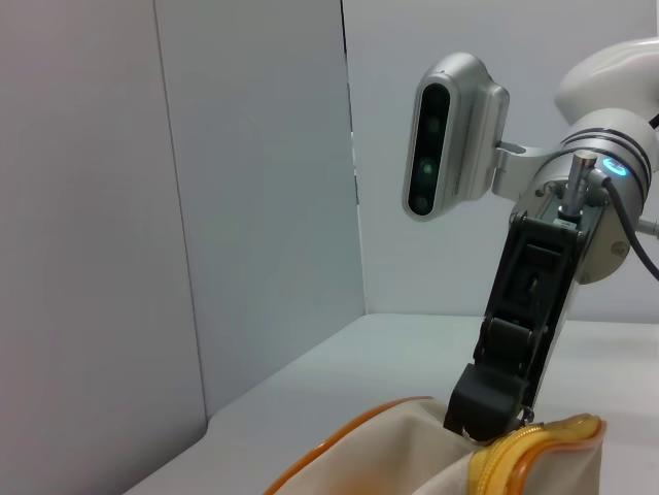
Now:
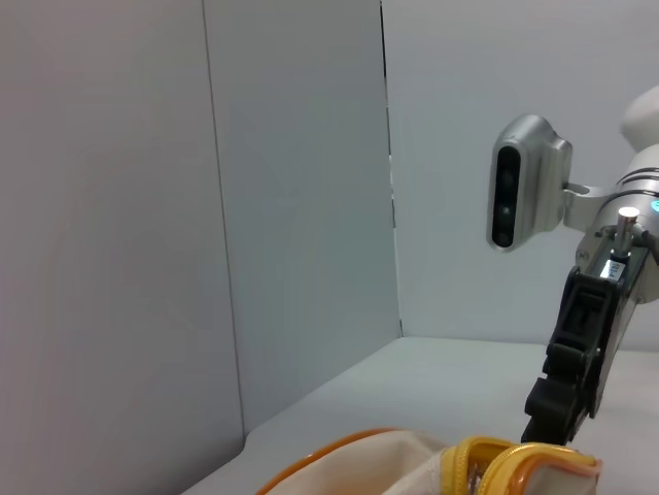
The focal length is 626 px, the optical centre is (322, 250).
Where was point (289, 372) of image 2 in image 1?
[252, 353]
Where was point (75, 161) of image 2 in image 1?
[16, 139]
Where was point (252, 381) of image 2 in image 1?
[214, 363]
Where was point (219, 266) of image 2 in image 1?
[176, 247]
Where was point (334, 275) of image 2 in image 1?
[296, 254]
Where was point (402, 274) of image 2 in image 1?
[365, 252]
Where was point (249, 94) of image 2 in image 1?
[203, 68]
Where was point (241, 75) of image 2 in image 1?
[194, 48]
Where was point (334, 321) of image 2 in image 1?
[297, 300]
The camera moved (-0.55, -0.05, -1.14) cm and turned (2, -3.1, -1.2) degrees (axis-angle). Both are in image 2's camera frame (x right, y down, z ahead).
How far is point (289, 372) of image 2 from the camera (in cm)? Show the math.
Same point in image 1: (252, 353)
Lens distortion: small
Without the rotation = (252, 353) rotated by (-2, 3.1, 1.2) degrees = (283, 374)
Disparity in x = 283 - 289 = -6 px, too small to triangulate
Estimated depth: about 73.0 cm
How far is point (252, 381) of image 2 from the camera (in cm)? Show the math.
Same point in image 1: (214, 363)
Lens distortion: small
Without the rotation = (214, 363) rotated by (-2, 3.1, 1.2) degrees = (245, 383)
Disparity in x = 245 - 252 = -7 px, too small to triangulate
Estimated depth: about 66.7 cm
